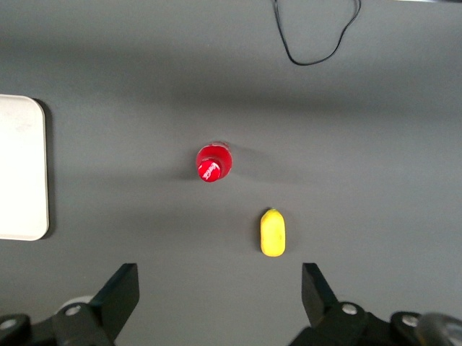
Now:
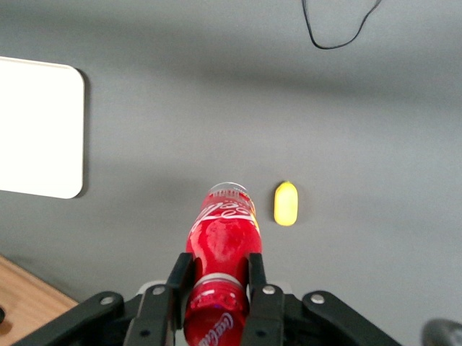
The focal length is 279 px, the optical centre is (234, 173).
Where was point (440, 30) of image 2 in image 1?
[422, 41]
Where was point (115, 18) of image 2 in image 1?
[76, 43]
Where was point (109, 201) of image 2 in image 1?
[80, 240]
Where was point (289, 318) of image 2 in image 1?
on the gripper
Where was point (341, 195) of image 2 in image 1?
[332, 219]
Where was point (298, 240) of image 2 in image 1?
[289, 270]
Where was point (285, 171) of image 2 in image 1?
[270, 197]
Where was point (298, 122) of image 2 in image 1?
[280, 144]
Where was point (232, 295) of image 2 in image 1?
moved
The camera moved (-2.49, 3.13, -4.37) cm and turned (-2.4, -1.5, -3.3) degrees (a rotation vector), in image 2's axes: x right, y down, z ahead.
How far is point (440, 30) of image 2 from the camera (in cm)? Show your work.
In image 1: (422, 41)
Lens distortion: small
With the camera's turn undone = (422, 41) rotated by (2.4, 1.5, 3.3) degrees = (445, 36)
Disparity in y = 36 − 30 = 6 px, too small to triangulate
Estimated depth ≈ 50.0 cm
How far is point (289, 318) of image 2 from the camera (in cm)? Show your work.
In image 1: it moves with the camera, so can't triangulate
Estimated depth ≈ 9.7 cm
